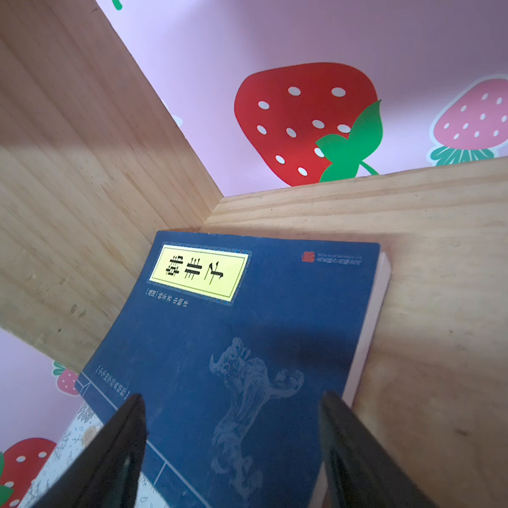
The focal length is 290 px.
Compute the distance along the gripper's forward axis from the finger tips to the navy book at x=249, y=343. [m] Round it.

0.05 metres from the fingertips.

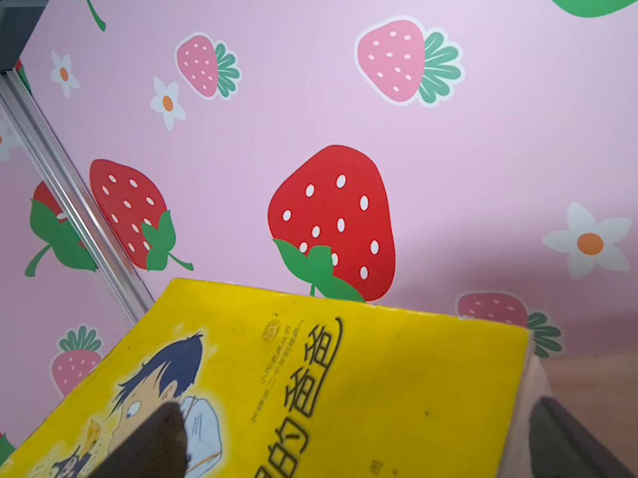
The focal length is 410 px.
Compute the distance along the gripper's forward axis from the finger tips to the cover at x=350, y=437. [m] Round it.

0.01 metres from the fingertips.

